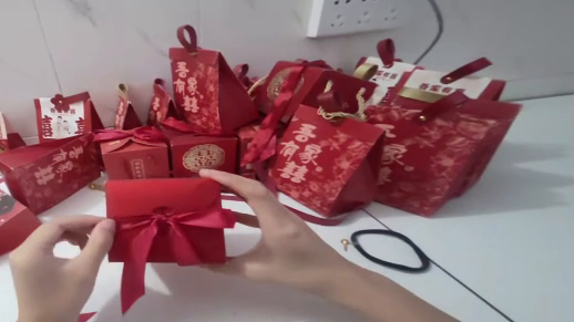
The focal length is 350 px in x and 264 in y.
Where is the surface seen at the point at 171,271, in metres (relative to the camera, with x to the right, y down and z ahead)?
(-0.108, 0.152, 0.348)

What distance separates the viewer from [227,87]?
0.459 metres

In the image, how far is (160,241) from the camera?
256mm

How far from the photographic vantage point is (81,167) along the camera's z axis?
0.452 meters

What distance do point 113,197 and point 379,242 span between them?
29.6cm

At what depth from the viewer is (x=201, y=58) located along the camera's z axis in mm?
451

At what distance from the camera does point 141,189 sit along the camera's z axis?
0.259m

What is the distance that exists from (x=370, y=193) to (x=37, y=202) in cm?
41.1

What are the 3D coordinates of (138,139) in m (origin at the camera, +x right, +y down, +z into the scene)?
(-0.188, -0.039, 0.454)

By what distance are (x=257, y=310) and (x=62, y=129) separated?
1.407 ft

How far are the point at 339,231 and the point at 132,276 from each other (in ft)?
0.865

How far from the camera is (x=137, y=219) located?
0.251 meters

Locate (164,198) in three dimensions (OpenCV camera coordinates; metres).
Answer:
(-0.087, 0.039, 0.261)

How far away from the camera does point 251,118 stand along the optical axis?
1.704ft

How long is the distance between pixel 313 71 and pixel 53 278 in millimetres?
416

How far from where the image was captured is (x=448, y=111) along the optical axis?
0.466m

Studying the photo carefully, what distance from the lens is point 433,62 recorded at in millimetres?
772
